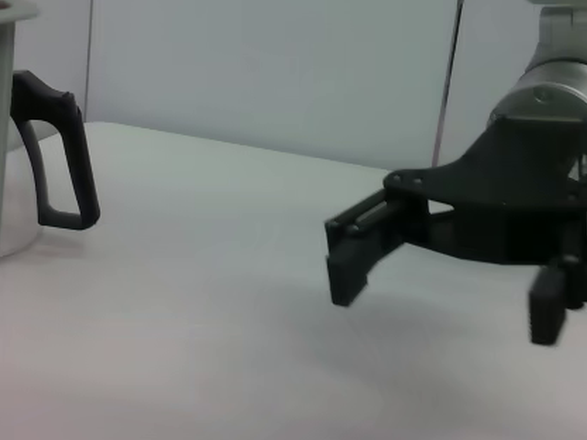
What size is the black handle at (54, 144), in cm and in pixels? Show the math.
Physical size ≈ 10.6 cm
Edge pixels: (36, 76), (76, 229)
Size in pixels = √((76 − 36)² + (229 − 76)²) = 158 px
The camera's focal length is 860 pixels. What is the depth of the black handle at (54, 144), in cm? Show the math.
Distance from the camera = focal length × physical size ÷ size in pixels = 860 × 10.6 ÷ 158 = 57.7 cm
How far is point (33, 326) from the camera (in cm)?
48.1
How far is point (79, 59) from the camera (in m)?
0.94
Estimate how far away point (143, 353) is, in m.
0.47
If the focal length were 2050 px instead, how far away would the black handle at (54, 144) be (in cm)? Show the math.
Distance from the camera = focal length × physical size ÷ size in pixels = 2050 × 10.6 ÷ 158 = 137.5 cm
